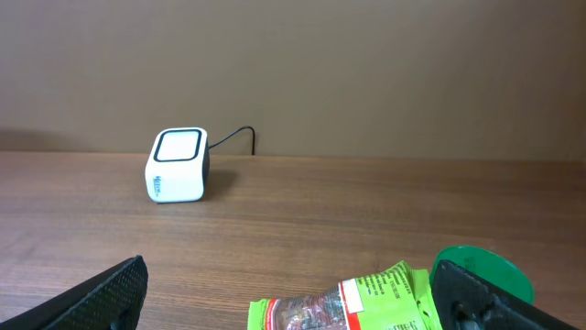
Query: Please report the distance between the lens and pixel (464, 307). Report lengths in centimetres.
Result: approx. 7.8 centimetres
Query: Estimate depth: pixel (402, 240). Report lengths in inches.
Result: approx. 15.2 inches
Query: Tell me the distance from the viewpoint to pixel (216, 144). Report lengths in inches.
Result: approx. 25.5 inches
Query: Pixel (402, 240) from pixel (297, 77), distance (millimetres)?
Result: approx. 348 millimetres
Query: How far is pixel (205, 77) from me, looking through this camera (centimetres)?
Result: approx. 58.5 centimetres
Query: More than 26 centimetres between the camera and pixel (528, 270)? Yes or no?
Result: yes
